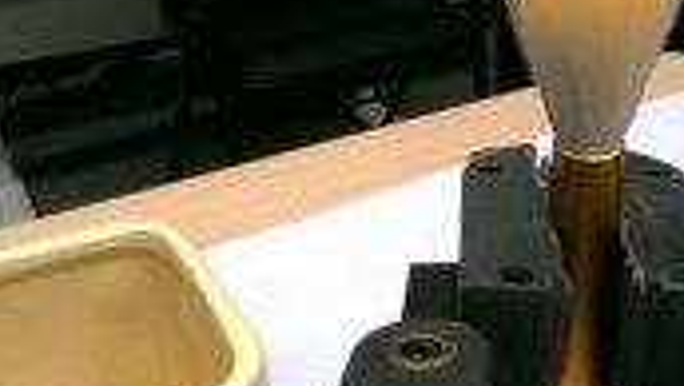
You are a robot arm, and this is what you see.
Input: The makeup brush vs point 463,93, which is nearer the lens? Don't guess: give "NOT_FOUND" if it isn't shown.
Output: the makeup brush
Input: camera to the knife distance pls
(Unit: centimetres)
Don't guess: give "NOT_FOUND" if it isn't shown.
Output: NOT_FOUND
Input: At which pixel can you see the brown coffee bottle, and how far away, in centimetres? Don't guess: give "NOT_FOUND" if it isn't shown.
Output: NOT_FOUND
